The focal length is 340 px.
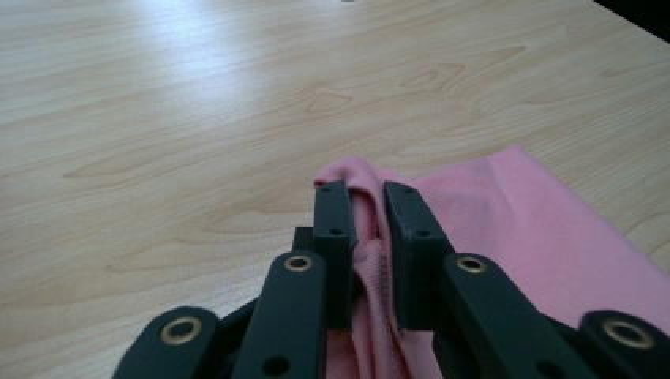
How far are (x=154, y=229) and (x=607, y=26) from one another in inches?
16.35

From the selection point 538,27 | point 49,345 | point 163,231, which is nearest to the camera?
point 49,345

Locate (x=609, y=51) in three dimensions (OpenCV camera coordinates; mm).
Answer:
(237, -120, 294)

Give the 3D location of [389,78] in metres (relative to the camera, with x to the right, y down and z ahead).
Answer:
(0.037, -0.076, 0.234)

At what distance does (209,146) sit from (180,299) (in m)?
0.081

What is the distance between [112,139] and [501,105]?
0.773 ft

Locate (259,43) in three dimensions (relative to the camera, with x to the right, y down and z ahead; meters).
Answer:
(-0.053, -0.102, 0.239)

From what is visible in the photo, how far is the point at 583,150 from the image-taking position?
21.5cm

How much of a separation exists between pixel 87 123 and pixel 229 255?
0.110 meters

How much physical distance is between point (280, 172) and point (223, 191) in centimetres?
2.9

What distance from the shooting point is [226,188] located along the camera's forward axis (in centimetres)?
16.6

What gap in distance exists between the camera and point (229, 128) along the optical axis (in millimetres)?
188

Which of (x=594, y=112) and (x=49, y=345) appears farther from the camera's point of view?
(x=594, y=112)

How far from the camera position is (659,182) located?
20.7cm

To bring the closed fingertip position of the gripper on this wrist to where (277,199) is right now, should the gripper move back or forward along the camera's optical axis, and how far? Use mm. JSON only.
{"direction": "forward", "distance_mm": 52}

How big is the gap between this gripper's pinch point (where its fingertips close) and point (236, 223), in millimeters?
69

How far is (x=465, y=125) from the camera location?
0.215 meters

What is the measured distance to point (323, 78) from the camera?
0.224m

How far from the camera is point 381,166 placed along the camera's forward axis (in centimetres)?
18.6

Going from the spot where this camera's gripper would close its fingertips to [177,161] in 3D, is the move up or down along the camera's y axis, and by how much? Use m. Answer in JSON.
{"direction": "up", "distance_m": 0.021}

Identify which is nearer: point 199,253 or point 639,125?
point 199,253

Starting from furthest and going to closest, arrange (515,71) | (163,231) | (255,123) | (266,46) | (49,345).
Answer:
(515,71) → (266,46) → (255,123) → (163,231) → (49,345)

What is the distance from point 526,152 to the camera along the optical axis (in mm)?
205

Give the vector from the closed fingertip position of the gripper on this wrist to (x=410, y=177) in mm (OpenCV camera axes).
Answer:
(30, -14, 70)

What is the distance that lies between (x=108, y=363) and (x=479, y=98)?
24.4 centimetres

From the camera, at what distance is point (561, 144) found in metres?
0.216
